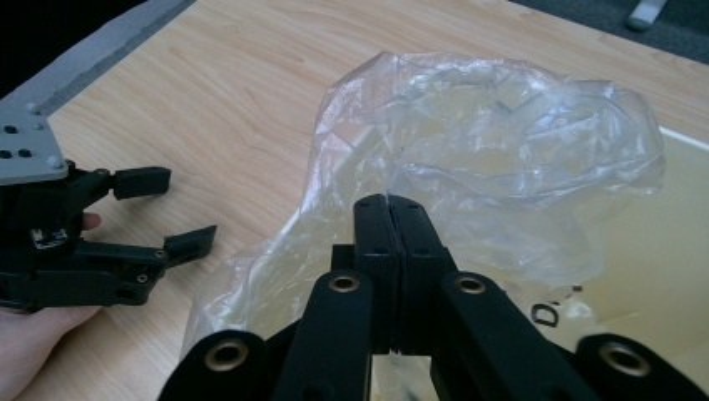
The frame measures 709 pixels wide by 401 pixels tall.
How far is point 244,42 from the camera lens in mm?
380

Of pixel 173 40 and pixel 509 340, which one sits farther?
pixel 173 40

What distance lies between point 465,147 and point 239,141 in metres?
0.22

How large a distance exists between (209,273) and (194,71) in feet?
0.71

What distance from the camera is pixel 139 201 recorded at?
30.6 cm

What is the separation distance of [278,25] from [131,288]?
0.984 ft

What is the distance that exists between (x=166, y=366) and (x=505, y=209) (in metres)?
0.24

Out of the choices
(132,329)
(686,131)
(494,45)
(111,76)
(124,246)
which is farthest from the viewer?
(111,76)

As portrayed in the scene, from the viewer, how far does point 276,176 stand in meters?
0.30

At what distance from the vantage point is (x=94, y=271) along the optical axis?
199mm

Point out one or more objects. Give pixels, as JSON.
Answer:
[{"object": "clear plastic bag", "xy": [502, 151]}]

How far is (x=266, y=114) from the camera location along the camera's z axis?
0.33 meters

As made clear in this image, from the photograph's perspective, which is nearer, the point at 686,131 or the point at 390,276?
the point at 390,276

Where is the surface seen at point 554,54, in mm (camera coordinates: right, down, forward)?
(184, -134, 331)

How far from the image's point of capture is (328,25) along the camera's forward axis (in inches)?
14.87

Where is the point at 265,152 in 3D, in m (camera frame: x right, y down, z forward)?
(-0.077, -0.041, 0.315)

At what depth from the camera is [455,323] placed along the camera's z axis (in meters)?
0.06

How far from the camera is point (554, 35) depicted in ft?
1.12
